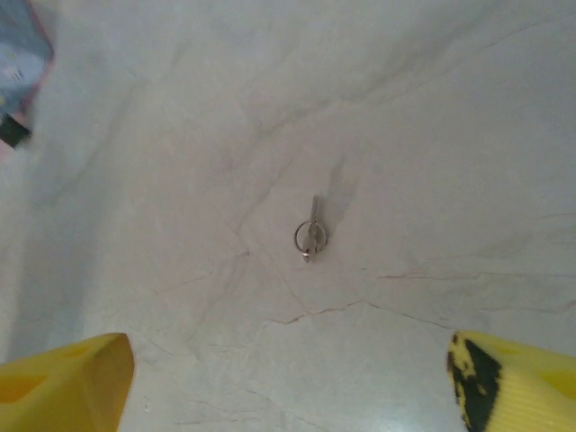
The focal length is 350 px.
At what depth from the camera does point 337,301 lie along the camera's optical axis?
0.678ft

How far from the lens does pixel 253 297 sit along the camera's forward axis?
23.6cm

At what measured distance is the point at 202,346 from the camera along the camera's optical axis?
0.257m

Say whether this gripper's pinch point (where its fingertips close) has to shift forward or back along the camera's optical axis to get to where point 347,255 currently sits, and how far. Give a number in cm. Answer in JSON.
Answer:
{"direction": "forward", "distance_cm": 11.2}

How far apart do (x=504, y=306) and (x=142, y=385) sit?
26.9cm

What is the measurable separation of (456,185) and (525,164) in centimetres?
3.0

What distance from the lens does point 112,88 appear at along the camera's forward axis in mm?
325

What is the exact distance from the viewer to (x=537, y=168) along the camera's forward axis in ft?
0.529

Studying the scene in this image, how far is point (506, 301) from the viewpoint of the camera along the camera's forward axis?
165mm

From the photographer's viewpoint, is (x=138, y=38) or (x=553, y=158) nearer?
(x=553, y=158)

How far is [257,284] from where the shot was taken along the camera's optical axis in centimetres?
23.5

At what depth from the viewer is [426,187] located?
18.5 centimetres

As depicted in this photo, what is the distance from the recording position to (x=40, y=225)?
1.240 ft

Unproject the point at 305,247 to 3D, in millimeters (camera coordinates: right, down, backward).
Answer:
(13, 19, -218)

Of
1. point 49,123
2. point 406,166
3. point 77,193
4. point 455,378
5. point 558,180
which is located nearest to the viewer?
point 455,378

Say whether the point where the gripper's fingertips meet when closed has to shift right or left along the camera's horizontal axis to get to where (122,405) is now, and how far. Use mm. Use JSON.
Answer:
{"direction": "left", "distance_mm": 44}

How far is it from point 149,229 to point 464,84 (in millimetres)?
244

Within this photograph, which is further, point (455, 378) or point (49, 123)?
point (49, 123)

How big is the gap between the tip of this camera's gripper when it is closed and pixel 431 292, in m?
0.116

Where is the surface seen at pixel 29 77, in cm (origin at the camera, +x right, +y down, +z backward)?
(-27.6, -15.1, -37.9)

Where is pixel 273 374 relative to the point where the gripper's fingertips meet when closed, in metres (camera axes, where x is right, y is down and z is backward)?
(-0.008, 0.066, -0.134)

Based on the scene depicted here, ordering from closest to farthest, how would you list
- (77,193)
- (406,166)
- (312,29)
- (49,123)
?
(406,166)
(312,29)
(77,193)
(49,123)

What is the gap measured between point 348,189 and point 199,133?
5.03 inches

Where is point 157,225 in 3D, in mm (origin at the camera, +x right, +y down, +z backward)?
(-103, 7, -286)

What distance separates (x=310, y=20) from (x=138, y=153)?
177 mm

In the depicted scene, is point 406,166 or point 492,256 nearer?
point 492,256

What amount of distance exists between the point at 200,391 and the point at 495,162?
240mm
